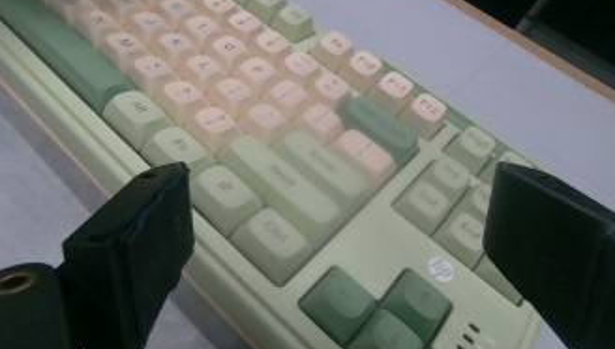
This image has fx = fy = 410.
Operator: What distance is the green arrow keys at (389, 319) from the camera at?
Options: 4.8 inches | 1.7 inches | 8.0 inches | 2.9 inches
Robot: 4.8 inches
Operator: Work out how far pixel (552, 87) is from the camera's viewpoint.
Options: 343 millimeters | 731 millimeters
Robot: 343 millimeters
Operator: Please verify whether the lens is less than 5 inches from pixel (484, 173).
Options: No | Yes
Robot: No
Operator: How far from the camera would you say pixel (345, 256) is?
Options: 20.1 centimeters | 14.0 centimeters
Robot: 14.0 centimeters
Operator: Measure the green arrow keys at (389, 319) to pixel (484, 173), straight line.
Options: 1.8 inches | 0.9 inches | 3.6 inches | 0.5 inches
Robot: 3.6 inches
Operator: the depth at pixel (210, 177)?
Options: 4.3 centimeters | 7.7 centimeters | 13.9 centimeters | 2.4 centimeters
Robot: 13.9 centimeters
